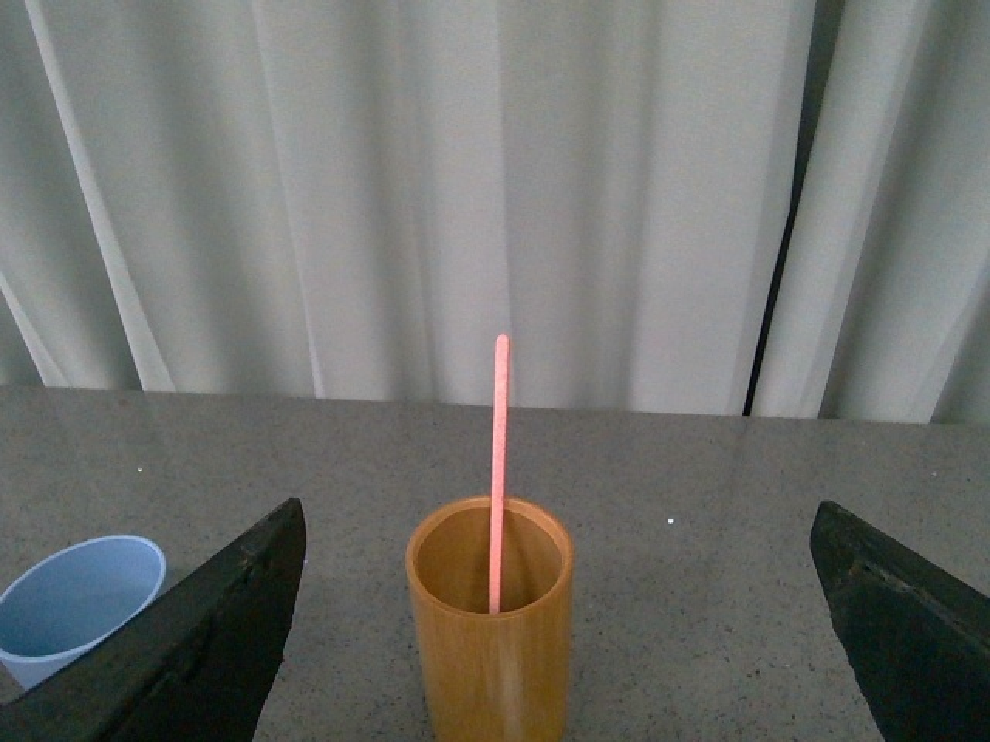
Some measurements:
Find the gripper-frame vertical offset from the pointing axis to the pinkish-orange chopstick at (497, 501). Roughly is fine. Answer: 6 in down.
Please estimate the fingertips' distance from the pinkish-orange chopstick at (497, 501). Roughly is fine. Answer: 9 in.
